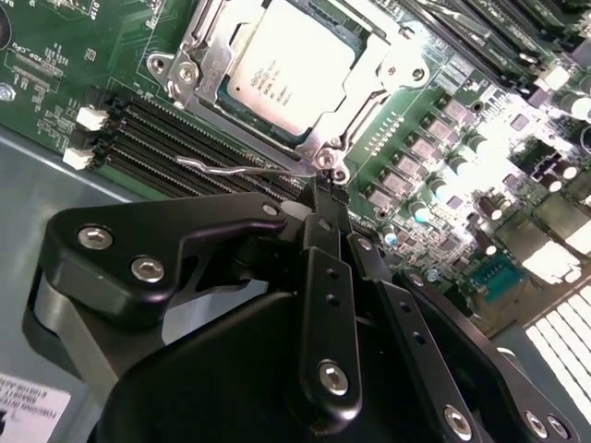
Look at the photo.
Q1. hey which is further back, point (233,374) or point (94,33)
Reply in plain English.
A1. It would be point (94,33).

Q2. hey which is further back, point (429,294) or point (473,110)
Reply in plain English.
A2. It would be point (473,110).

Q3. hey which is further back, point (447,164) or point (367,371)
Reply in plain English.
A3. It would be point (447,164).

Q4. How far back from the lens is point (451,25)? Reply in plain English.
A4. It's about 0.143m away.

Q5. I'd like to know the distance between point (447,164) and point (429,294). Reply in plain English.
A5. Approximately 0.087m.

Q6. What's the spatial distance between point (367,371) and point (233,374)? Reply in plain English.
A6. It's about 0.030m.

